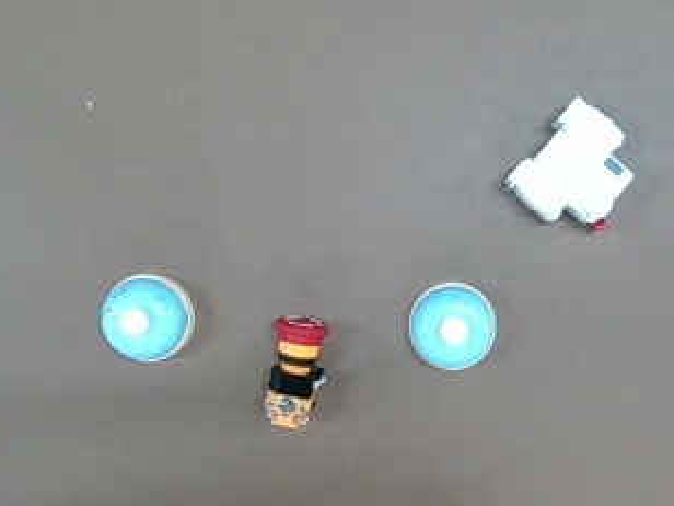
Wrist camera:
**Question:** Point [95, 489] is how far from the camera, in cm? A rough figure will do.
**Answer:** 66 centimetres

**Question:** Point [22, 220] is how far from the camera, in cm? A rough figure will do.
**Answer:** 66 centimetres

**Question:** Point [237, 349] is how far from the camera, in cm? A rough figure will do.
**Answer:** 64 centimetres

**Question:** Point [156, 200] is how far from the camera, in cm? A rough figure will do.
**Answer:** 65 centimetres

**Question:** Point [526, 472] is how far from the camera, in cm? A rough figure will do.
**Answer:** 62 centimetres

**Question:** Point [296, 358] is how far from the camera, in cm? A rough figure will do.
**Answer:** 61 centimetres

